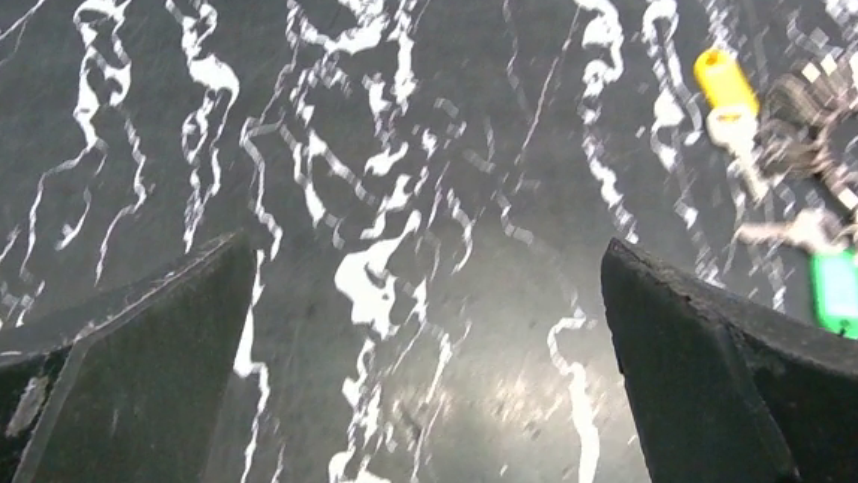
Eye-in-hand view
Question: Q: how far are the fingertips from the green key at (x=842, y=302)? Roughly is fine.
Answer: 23 centimetres

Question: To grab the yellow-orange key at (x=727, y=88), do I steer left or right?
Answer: right

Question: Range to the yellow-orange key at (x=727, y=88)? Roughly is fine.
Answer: 33 centimetres

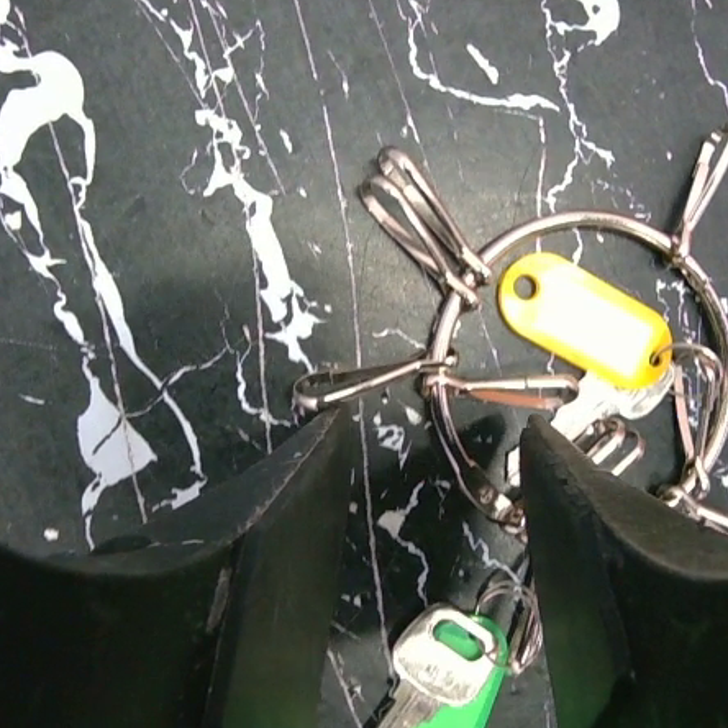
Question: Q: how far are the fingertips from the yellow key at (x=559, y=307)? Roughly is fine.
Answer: 4 centimetres

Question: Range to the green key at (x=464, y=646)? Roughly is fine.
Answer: 16 centimetres

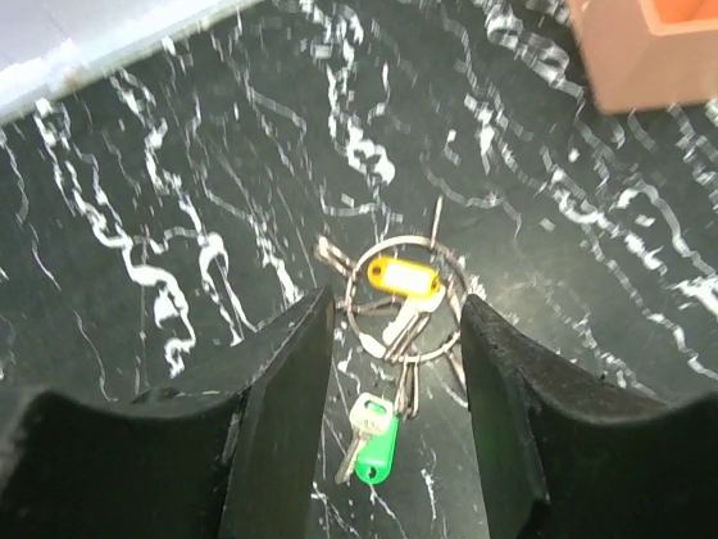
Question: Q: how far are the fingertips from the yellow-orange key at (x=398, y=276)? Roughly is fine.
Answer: 18 centimetres

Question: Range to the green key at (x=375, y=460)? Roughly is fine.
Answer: 30 centimetres

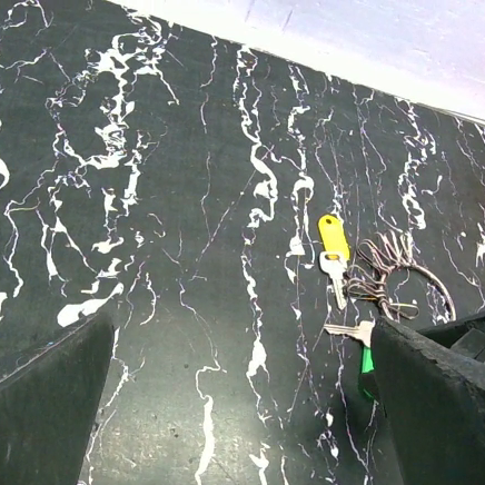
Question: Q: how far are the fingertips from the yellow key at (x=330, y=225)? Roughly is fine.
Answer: 27 centimetres

